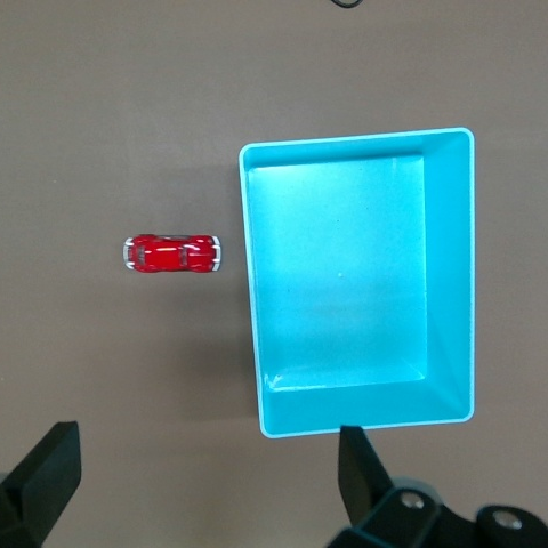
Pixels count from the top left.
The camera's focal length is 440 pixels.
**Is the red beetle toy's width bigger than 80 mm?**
no

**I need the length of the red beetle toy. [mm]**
117 mm

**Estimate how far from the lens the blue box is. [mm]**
503 mm

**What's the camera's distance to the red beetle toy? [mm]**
503 mm

